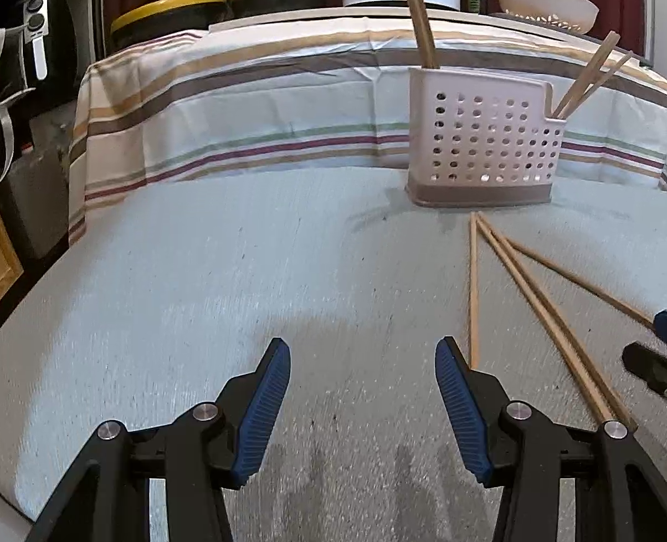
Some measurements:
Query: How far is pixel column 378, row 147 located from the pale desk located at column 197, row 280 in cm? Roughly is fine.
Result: About 38 centimeters.
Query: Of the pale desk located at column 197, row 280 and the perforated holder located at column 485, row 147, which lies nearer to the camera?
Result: The pale desk.
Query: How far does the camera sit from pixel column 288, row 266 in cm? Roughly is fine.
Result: About 28 centimeters.
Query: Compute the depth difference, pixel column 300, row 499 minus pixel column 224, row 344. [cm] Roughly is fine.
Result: About -8 centimeters.
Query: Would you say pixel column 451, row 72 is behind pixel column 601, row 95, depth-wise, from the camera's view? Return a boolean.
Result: False
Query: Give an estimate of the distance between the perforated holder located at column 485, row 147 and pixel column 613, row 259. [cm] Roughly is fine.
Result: About 18 centimeters.
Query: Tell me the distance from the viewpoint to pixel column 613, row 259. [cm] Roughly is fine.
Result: About 25 centimeters.
